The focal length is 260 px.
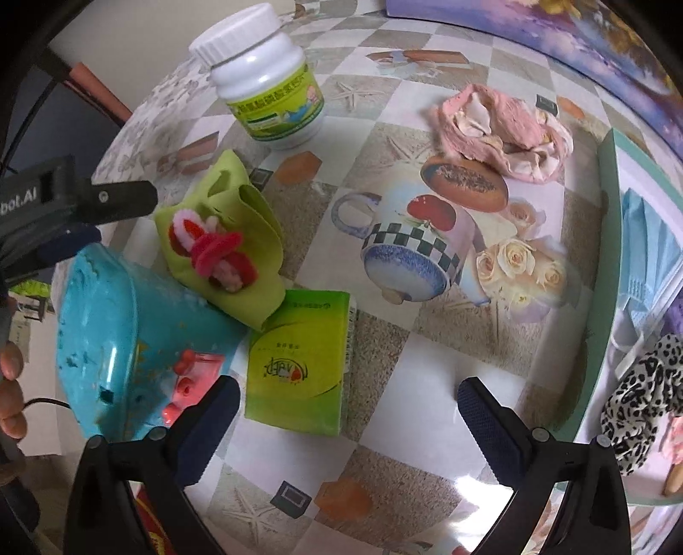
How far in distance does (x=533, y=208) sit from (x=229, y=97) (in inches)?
7.20

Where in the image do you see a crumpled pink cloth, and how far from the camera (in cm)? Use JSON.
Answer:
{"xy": [503, 132], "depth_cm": 10.2}

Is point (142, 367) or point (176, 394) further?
point (176, 394)

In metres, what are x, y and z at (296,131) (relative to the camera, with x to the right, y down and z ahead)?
(-0.031, -0.108, 0.140)

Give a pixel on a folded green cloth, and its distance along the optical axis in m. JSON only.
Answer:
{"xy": [261, 255], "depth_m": 0.126}

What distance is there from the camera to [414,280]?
124mm

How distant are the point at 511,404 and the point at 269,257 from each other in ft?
0.465

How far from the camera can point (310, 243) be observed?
14.0 centimetres

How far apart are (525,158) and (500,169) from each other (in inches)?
0.66

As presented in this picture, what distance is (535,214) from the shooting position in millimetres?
113

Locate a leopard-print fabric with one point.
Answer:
(644, 397)

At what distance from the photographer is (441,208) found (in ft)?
0.415

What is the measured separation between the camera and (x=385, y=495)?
107mm

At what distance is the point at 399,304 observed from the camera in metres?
0.124

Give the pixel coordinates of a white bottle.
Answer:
[264, 73]

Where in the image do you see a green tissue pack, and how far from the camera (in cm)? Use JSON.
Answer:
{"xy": [298, 363], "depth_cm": 10.5}

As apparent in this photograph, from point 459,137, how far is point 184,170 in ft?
0.726

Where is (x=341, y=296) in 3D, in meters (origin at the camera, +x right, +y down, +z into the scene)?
(-0.002, -0.002, 0.109)

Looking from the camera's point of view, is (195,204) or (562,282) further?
(195,204)

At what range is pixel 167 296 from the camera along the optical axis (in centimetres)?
9.0

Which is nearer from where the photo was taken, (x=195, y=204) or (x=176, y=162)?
(x=195, y=204)

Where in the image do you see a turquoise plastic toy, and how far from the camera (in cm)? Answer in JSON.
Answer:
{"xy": [127, 341], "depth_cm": 6.2}

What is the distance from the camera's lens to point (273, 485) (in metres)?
0.120
